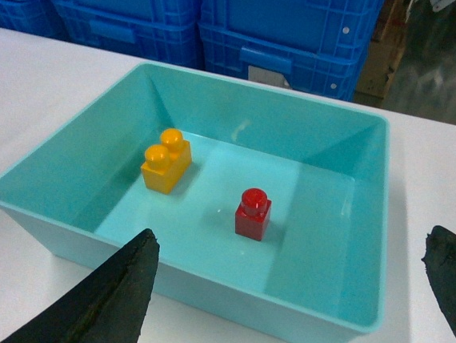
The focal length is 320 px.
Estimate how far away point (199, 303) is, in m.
0.278
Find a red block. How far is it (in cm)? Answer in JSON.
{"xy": [253, 215], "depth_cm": 32.7}
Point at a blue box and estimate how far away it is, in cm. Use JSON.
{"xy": [215, 290], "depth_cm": 23.1}
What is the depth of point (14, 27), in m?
0.678
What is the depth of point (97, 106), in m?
0.349
